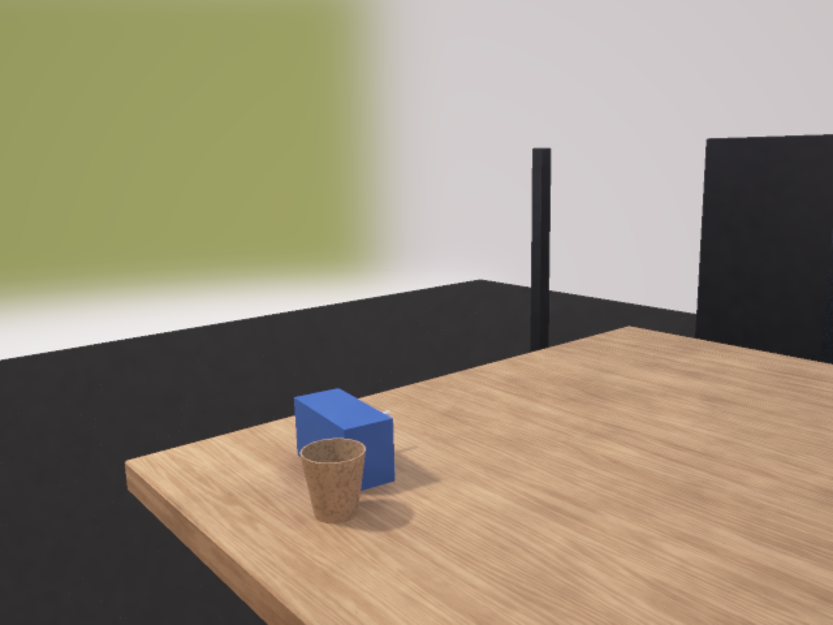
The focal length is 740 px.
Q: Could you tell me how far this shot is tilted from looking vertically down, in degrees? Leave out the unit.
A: 78
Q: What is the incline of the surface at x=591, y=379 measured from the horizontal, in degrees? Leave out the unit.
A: 0
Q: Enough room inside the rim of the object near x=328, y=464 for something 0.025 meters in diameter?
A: yes
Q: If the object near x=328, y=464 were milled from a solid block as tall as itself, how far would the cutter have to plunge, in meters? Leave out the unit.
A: 0.046
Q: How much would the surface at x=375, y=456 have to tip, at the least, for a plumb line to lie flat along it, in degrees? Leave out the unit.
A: 0
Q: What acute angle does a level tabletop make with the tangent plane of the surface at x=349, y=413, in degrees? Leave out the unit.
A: 0
